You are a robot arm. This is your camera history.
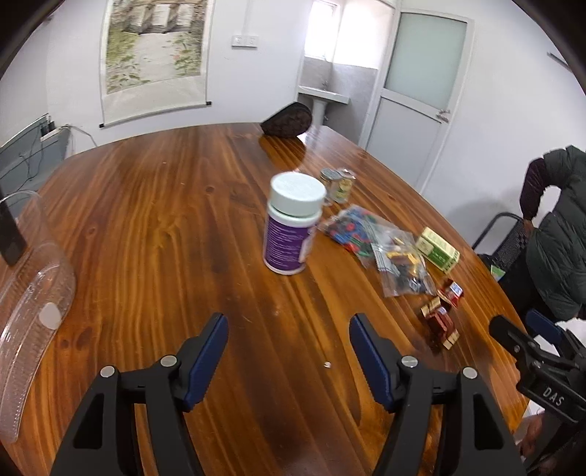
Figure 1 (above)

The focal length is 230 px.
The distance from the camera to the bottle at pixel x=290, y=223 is 18.8 centimetres.
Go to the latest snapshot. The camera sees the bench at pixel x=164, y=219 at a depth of 27.2 centimetres.
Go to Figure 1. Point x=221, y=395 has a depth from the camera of 14.7 centimetres.
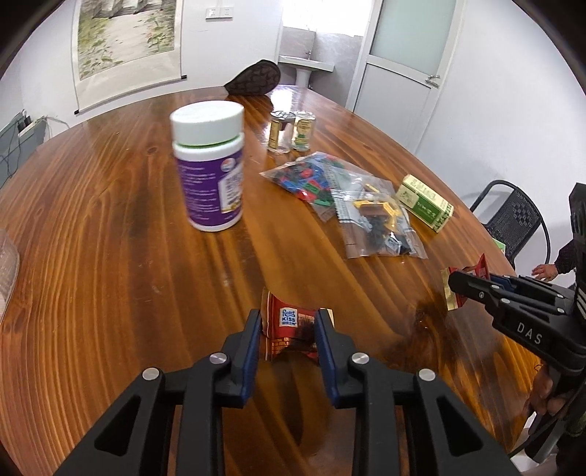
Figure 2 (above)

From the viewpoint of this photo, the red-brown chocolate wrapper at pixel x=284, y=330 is 11.4 centimetres away.
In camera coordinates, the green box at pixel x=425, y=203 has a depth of 21.9 centimetres.
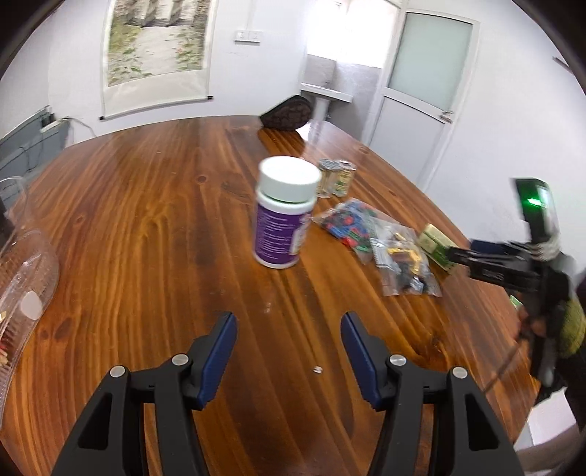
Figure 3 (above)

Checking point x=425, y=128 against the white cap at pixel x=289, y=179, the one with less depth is the white cap at pixel x=289, y=179.
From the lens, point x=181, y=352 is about 14.8 centimetres away.
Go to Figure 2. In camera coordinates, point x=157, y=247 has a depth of 16.1 centimetres.
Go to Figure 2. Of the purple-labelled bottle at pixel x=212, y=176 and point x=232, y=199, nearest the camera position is the purple-labelled bottle at pixel x=212, y=176.
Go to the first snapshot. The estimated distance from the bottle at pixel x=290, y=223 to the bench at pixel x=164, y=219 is 19.2 centimetres.
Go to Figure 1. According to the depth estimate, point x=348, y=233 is 28.6 centimetres from the camera.
